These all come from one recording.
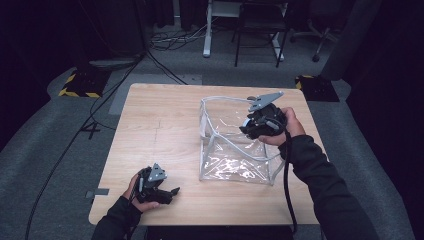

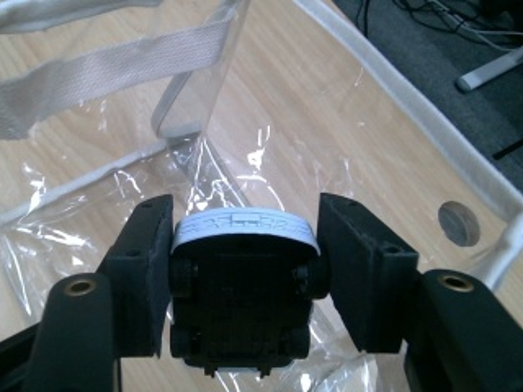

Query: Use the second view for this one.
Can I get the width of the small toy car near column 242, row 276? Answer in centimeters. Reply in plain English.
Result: 3.6 centimetres wide.
